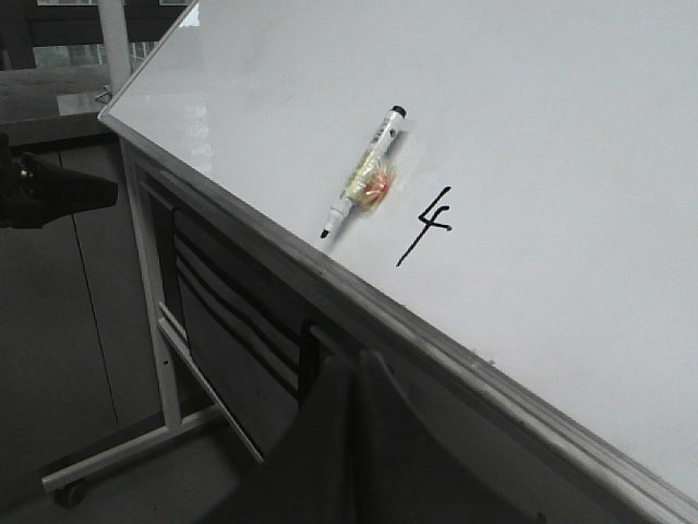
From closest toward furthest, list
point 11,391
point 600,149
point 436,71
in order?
point 600,149 → point 436,71 → point 11,391

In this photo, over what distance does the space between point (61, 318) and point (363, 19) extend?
0.875 metres

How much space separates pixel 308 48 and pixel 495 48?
0.252 m

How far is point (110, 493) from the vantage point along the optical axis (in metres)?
1.278

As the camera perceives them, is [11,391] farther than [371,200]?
Yes

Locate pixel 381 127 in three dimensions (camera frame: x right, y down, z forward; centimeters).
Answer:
(2.4, -10.5, 45.5)

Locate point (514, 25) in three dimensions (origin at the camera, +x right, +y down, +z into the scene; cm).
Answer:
(13.5, -18.9, 45.3)

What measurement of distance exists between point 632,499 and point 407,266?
0.655 ft

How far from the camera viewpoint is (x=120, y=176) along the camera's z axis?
3.430 feet

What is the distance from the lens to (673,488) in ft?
0.819

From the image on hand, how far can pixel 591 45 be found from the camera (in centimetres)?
39.7

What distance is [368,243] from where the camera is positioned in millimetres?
431

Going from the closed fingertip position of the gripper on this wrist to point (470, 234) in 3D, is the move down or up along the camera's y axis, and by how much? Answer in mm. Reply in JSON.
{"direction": "up", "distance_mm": 44}

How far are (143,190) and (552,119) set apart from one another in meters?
0.846

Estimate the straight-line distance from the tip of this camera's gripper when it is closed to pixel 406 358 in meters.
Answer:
0.264

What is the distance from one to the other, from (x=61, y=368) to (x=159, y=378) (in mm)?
217

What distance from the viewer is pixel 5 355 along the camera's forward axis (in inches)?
41.44

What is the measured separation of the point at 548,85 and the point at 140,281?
987mm

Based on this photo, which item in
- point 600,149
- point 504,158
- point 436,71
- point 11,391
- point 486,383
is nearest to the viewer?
point 486,383

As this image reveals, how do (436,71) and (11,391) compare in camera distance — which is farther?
(11,391)

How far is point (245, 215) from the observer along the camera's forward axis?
54.0 centimetres

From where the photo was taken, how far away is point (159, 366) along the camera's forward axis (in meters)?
1.255

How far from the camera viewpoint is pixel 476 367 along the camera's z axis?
1.072 ft

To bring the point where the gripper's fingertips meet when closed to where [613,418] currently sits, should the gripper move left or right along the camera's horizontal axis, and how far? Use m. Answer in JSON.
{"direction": "right", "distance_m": 0.133}

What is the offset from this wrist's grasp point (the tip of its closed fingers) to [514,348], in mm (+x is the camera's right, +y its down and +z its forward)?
(96, 27, 206)

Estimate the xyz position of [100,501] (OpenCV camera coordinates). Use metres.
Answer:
(-0.590, 0.585, 1.257)
